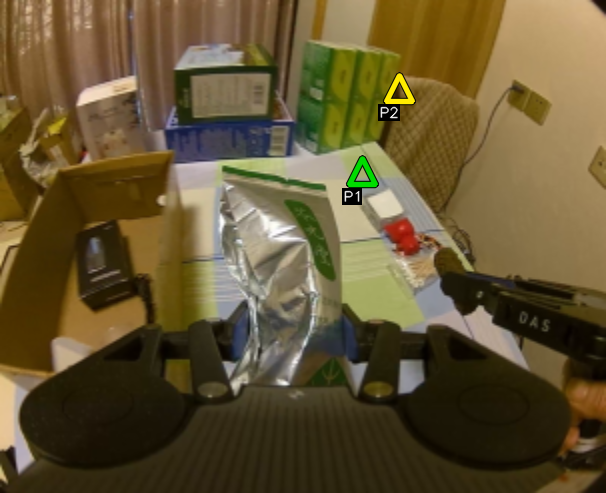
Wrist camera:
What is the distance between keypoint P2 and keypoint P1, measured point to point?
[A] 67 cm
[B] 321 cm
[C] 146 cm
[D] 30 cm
[D] 30 cm

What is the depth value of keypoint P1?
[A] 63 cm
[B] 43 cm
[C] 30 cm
[A] 63 cm

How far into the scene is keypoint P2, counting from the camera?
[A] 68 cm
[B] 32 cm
[A] 68 cm

